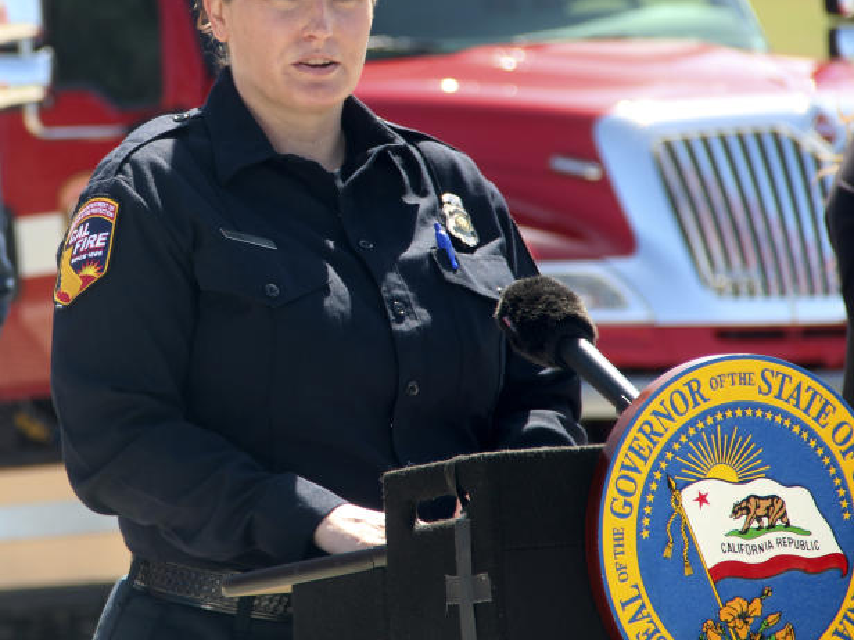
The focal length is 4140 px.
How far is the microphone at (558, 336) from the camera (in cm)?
482.8
